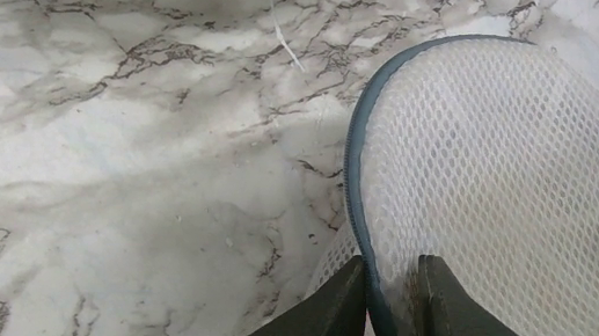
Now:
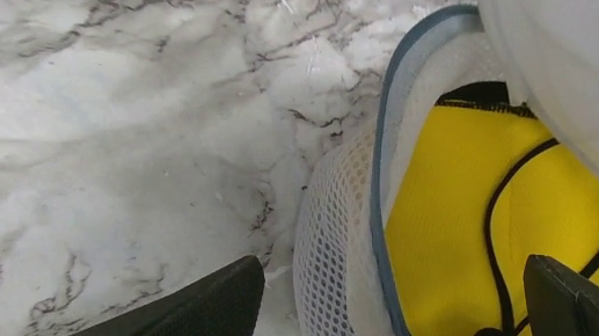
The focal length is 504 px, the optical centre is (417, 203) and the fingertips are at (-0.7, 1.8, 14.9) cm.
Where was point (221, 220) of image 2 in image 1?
[230, 266]
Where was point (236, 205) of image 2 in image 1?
[246, 251]
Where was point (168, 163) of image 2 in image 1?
[182, 209]
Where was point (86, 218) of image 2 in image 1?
[98, 261]
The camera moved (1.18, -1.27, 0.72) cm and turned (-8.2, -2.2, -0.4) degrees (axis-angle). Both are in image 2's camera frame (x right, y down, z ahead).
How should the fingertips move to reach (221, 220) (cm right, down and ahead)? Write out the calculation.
In image 1: (230, 266)
Lens distortion: small
Without the rotation = (230, 266) rotated by (8.2, 2.2, 0.4) degrees = (253, 192)
Parallax in x = 253 - 221 = 32 px
Pixels from centre = 253 - 417 = -164 px
Depth = (focal length * move right - pixels from centre * move ahead) / parallax = (504 * 1.18 - (-164) * 0.72) / 32 = (594.72 - (-118.08)) / 32 = 712.8 / 32 = 22.3 cm
Right of the camera = (x - centre x) * depth / focal length = (221 - 417) * 22.3 / 504 = -8.7 cm
Down from the camera = (y - centre y) * depth / focal length = (220 - 203) * 22.3 / 504 = 0.8 cm
From the fingertips = (right, down, depth) - fingertips = (-8.7, 0.8, 22.3) - (-0.7, 1.8, 14.9) = (-8.0, -1.0, 7.4) cm
Between the fingers? no
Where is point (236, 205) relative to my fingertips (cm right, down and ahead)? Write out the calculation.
In image 1: (246, 251)
Lens distortion: small
Without the rotation = (246, 251) rotated by (8.2, 2.2, 0.4) degrees = (268, 177)
Parallax in x = 268 - 236 = 32 px
Pixels from centre = 268 - 417 = -149 px
Depth = (focal length * move right - pixels from centre * move ahead) / parallax = (504 * 1.18 - (-149) * 0.72) / 32 = (594.72 - (-107.28)) / 32 = 702 / 32 = 21.9 cm
Right of the camera = (x - centre x) * depth / focal length = (236 - 417) * 21.9 / 504 = -7.9 cm
Down from the camera = (y - centre y) * depth / focal length = (205 - 203) * 21.9 / 504 = 0.1 cm
From the fingertips = (right, down, depth) - fingertips = (-7.9, 0.1, 21.9) - (-0.7, 1.8, 14.9) = (-7.2, -1.7, 7.0) cm
Between the fingers? no
